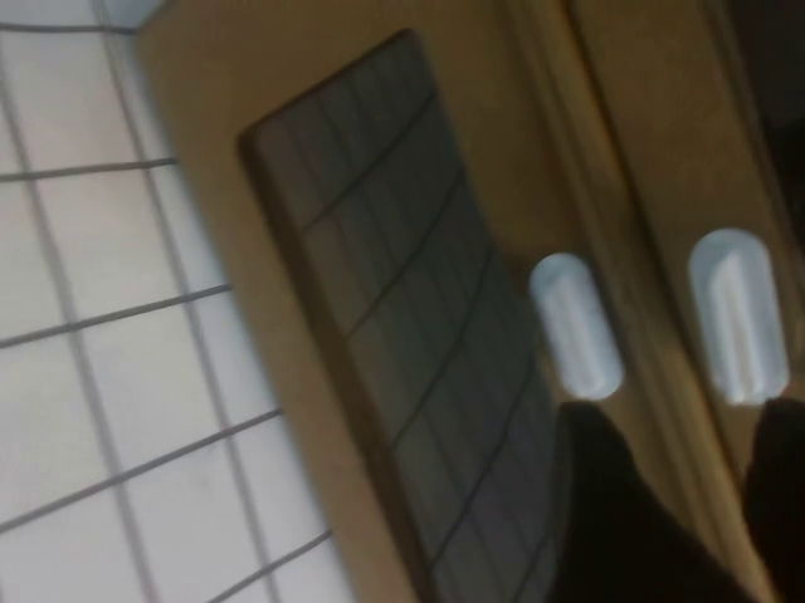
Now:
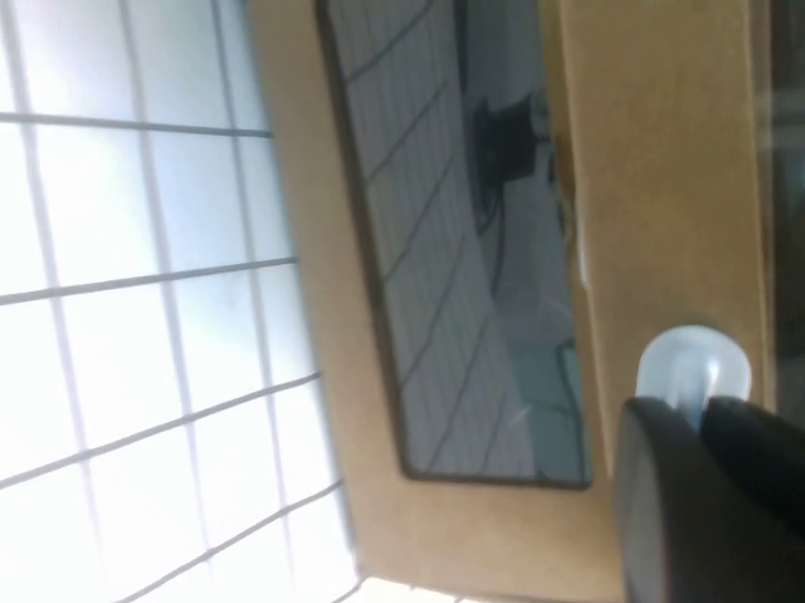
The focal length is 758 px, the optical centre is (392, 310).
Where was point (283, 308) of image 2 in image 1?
[275, 469]
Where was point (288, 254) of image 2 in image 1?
[271, 408]
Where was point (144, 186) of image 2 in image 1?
[76, 390]
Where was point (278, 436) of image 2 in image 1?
out of view
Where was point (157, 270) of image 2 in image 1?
[107, 475]
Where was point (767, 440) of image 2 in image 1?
on the gripper
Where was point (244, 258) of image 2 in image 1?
[216, 428]
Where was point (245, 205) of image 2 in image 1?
[208, 372]
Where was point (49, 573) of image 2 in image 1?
out of view
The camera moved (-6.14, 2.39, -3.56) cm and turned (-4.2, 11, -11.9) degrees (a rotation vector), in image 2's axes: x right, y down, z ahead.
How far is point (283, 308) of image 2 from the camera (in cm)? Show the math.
Same point in image 1: (275, 469)
Lens distortion: small
Without the rotation = (275, 469) rotated by (4.2, -11, 11.9) degrees = (96, 375)
Shift in x = 96 - 283 = -187 px
Pixels from centre = 96 - 392 = -296 px
Depth = (focal length · move right - pixels from centre · move ahead) / shift = (758 · (-6.14) - (-296) · (-3.56)) / (-187) = (-4654.12 - 1053.76) / (-187) = -5707.88 / (-187) = 30.5 cm
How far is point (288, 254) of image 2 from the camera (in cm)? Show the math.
Same point in image 1: (271, 408)
Lens distortion: small
Without the rotation = (271, 408) rotated by (4.2, -11, 11.9) degrees = (104, 312)
Shift in x = 104 - 288 = -184 px
Pixels from centre = 104 - 392 = -288 px
Depth = (focal length · move right - pixels from centre · move ahead) / shift = (758 · (-6.14) - (-288) · (-3.56)) / (-184) = (-4654.12 - 1025.28) / (-184) = -5679.4 / (-184) = 30.9 cm
